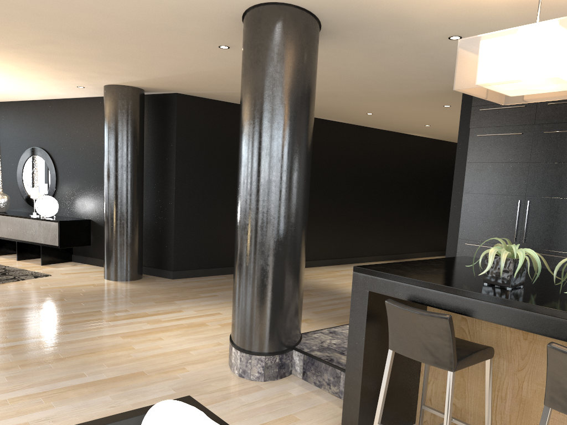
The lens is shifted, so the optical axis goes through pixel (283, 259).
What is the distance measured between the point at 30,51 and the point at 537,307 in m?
5.37

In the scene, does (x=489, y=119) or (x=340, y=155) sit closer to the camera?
(x=489, y=119)

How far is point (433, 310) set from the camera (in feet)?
10.0

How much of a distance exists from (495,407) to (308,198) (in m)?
2.00

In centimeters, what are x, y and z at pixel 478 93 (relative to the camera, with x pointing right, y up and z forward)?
(108, 92, 271)

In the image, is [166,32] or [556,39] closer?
[556,39]

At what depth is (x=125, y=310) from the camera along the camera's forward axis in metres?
5.56

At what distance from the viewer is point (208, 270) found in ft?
25.5

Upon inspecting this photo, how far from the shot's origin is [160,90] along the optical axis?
6.93 metres

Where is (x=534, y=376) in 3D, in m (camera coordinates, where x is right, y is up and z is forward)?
(1.34, -0.62, 2.60)

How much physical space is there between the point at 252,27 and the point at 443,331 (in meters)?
2.52

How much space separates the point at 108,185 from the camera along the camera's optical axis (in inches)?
272

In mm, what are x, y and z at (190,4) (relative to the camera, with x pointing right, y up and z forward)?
(-663, 1814, 3472)

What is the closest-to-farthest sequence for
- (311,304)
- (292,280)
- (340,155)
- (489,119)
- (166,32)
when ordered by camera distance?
(292,280), (166,32), (489,119), (311,304), (340,155)

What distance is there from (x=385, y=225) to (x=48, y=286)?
22.0 feet

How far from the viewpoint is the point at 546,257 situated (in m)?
4.93

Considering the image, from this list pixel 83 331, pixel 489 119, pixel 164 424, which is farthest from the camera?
pixel 489 119

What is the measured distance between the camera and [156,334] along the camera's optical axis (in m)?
4.76

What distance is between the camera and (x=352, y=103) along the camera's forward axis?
7110 millimetres

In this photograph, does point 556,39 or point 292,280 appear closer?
point 556,39

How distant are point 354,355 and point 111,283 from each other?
5.02 m

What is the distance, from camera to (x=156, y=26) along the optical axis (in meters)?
4.03

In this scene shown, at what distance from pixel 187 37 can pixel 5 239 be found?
584 centimetres
